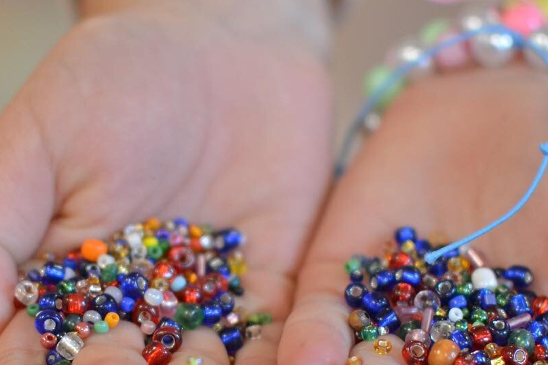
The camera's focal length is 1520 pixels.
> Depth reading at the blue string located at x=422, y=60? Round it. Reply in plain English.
It's about 32 cm away.
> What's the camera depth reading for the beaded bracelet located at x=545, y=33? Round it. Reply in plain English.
The depth is 31 cm.
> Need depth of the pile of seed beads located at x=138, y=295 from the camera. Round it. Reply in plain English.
I'd estimate 29 cm.
